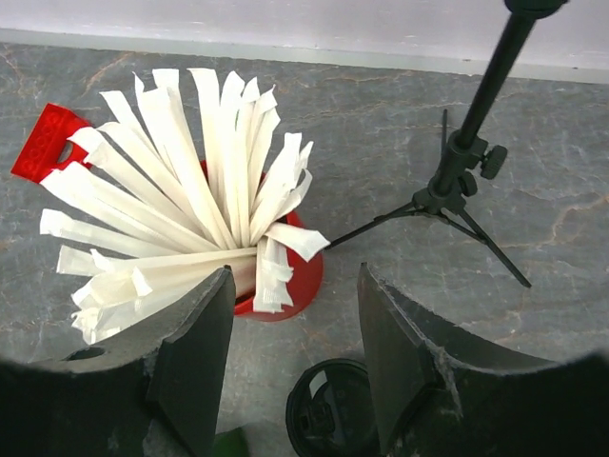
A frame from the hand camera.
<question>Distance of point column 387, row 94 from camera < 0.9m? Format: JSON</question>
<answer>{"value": true}</answer>
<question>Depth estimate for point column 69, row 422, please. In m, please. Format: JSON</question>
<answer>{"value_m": 0.049}</answer>
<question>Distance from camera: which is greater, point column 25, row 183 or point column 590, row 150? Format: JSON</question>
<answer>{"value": "point column 25, row 183"}</answer>
